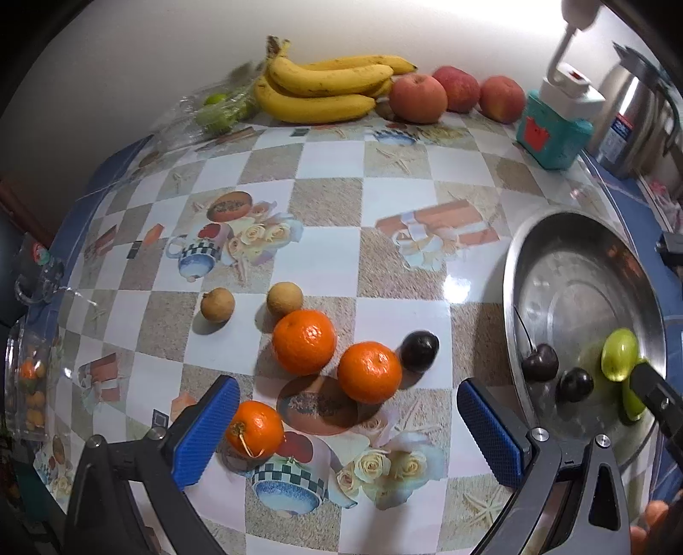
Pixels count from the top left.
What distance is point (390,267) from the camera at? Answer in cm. approx. 19.2 centimeters
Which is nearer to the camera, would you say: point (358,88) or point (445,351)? point (445,351)
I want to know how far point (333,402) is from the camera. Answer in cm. approx. 15.9 centimeters
